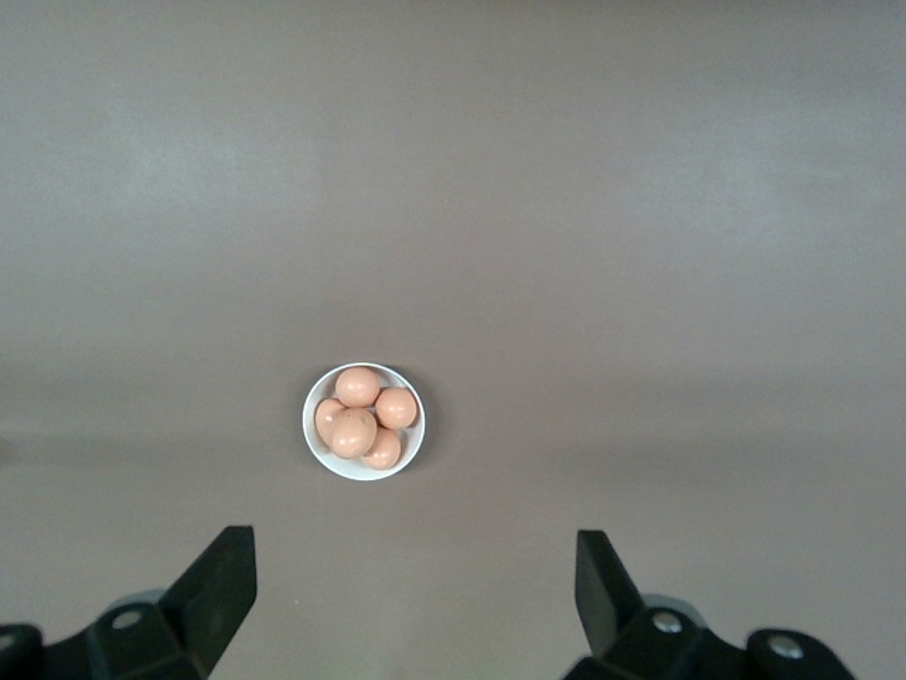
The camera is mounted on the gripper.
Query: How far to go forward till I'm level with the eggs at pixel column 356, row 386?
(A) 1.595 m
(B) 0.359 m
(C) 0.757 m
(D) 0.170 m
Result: B
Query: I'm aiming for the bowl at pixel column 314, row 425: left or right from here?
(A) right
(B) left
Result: B
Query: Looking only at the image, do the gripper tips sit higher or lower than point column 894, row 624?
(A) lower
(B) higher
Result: B
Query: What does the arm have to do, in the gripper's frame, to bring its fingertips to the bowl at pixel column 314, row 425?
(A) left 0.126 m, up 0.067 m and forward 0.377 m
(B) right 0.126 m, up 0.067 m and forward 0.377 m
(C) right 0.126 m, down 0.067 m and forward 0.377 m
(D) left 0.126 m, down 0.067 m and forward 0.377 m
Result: D
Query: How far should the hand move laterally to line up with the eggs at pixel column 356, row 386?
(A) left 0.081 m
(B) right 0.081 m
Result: A
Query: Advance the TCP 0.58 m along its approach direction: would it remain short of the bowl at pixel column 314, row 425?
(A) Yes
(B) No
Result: B
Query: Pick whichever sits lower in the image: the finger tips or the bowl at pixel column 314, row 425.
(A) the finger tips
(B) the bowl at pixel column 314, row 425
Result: A
